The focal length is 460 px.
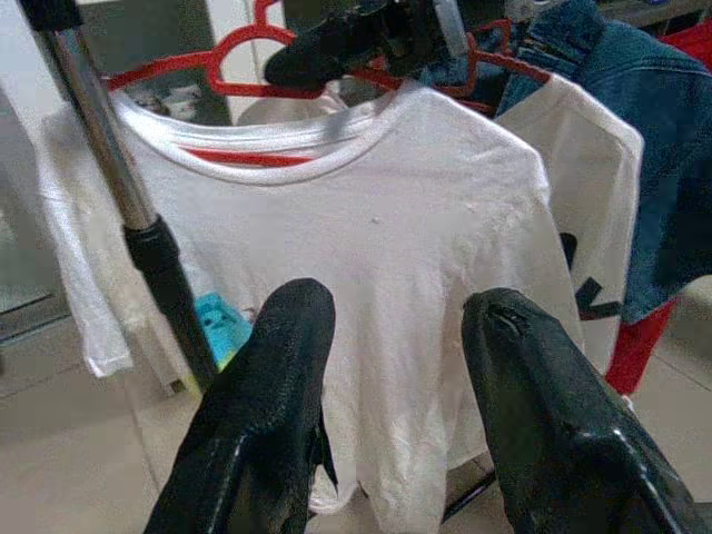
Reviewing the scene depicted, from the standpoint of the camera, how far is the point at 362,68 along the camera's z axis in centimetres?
26.5

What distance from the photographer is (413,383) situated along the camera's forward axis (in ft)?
1.426

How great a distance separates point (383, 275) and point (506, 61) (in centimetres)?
18.8

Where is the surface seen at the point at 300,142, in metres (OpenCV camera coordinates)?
(-0.042, -0.089, 0.323)

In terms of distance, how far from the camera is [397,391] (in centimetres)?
44.2

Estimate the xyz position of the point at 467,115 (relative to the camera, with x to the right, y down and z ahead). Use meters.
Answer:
(0.068, -0.096, 0.283)

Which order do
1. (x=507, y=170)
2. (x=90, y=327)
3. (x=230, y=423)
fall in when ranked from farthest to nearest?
(x=90, y=327) → (x=507, y=170) → (x=230, y=423)

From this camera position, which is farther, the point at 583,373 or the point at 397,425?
the point at 397,425

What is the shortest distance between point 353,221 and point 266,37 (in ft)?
0.466

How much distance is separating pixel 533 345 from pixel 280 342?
41 mm

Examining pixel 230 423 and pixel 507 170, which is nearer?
pixel 230 423

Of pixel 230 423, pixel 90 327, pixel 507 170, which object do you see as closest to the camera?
pixel 230 423

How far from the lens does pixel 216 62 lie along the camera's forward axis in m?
0.291

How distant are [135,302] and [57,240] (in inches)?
3.52

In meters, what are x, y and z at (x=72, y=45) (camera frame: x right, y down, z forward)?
(-0.139, -0.108, 0.217)

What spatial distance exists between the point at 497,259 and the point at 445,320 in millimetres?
81

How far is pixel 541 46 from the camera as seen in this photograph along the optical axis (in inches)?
15.71

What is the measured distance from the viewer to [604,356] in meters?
0.458

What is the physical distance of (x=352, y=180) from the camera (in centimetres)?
33.3

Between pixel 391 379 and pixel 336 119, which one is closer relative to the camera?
pixel 336 119

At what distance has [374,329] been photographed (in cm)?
40.9

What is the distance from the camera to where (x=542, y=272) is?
1.083 ft

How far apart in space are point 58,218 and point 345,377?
0.971 feet
